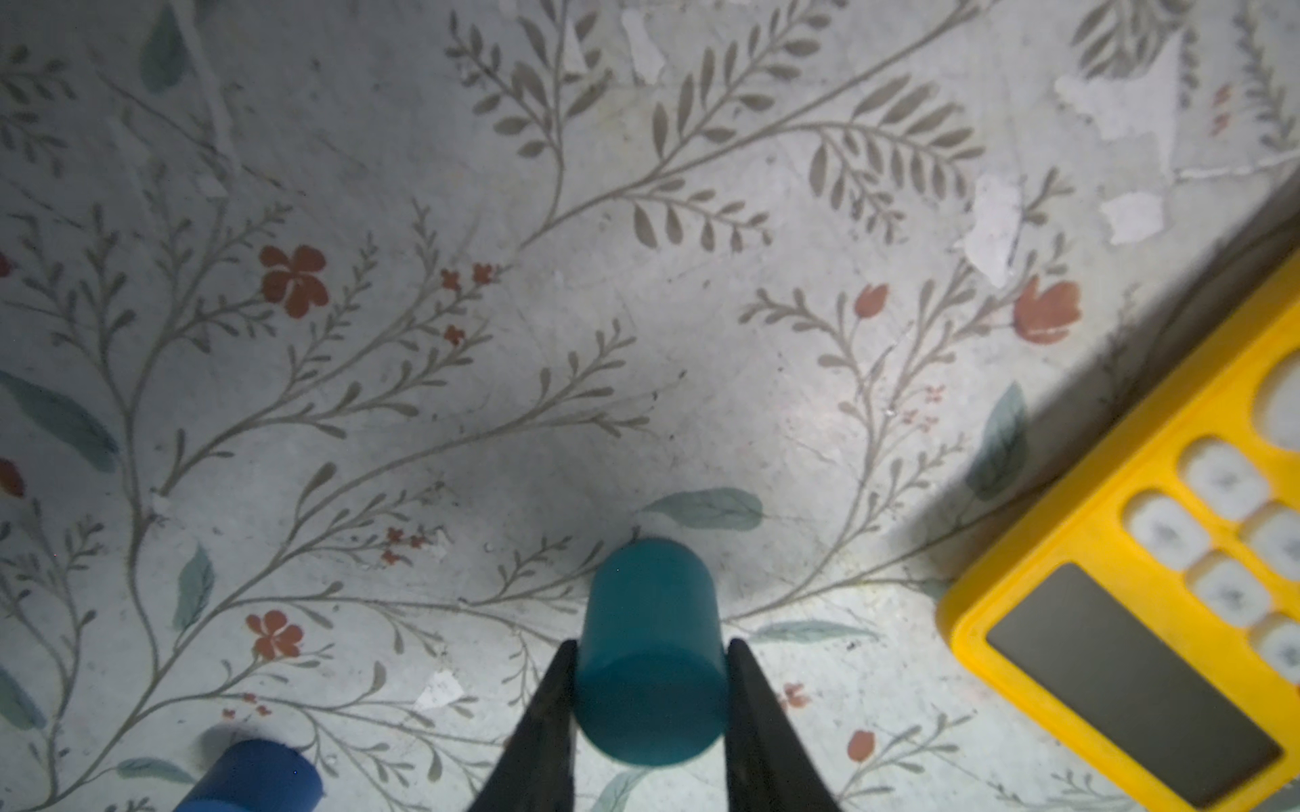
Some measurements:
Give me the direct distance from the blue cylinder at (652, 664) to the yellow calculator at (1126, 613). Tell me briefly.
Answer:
Going straight from the blue cylinder at (652, 664) to the yellow calculator at (1126, 613) covers 0.090 m.
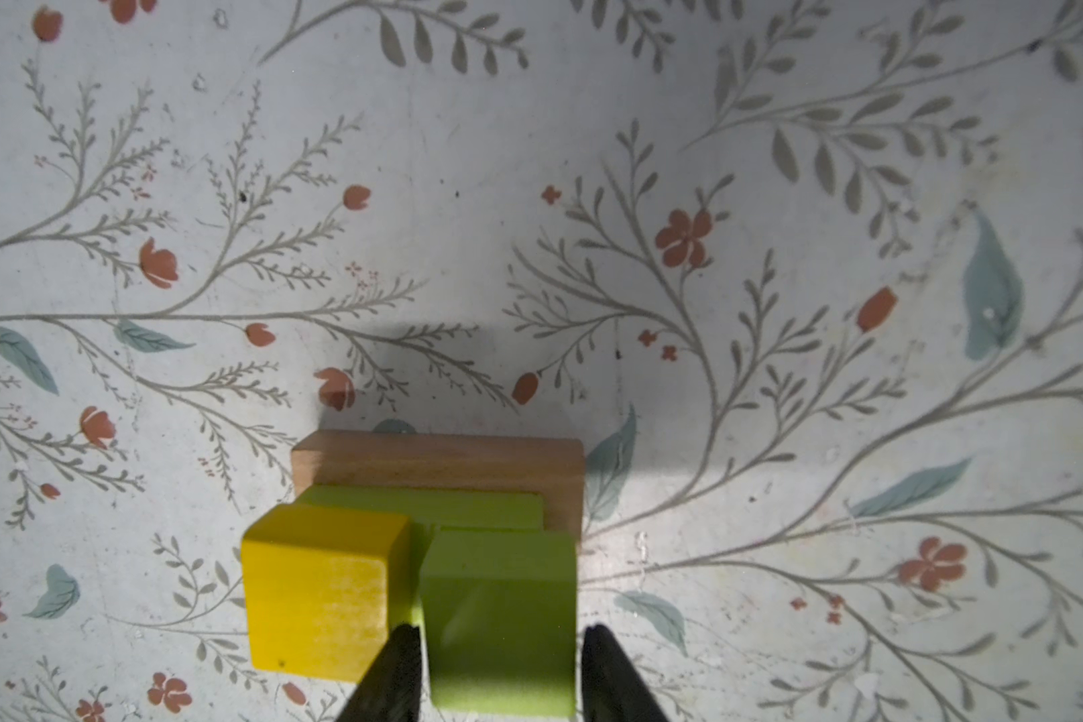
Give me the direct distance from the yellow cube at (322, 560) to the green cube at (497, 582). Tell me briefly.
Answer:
Going straight from the yellow cube at (322, 560) to the green cube at (497, 582) covers 0.033 m.
